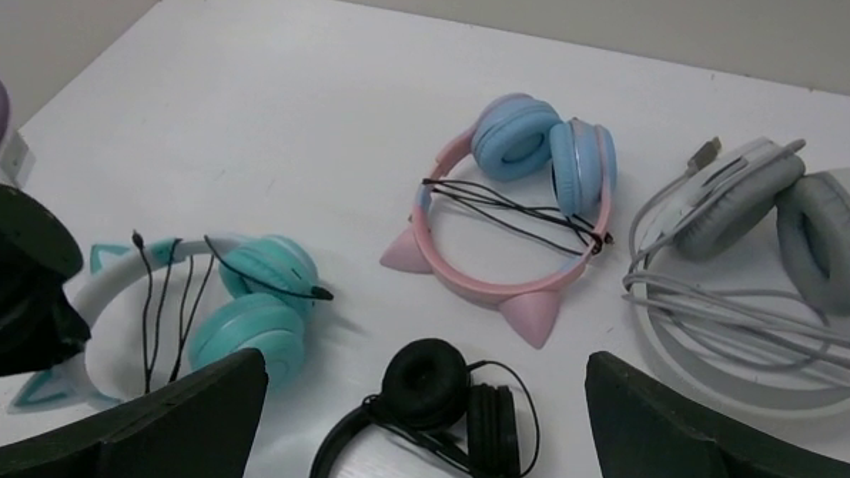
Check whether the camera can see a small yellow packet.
No
how much left or right till im lined up with the grey headset located at (x=753, y=196)
Right by 9.3 inches
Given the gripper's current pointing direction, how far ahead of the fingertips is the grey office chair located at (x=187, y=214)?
I can't see the grey office chair here.
